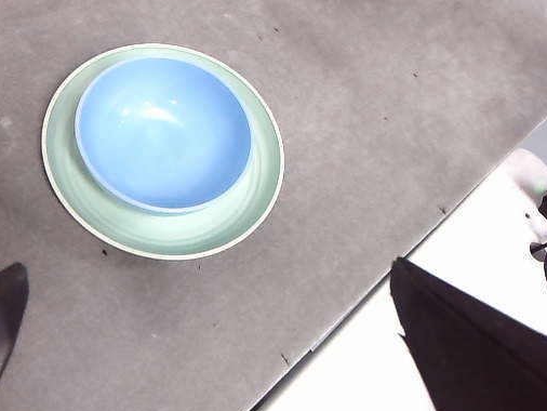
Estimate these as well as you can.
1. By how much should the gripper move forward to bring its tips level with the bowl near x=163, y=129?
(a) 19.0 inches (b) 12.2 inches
(b) 12.2 inches
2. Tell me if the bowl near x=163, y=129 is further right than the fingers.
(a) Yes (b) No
(b) No
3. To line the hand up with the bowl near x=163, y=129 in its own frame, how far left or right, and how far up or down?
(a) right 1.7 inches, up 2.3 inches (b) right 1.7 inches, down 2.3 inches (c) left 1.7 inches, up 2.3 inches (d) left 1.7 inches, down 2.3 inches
(d) left 1.7 inches, down 2.3 inches
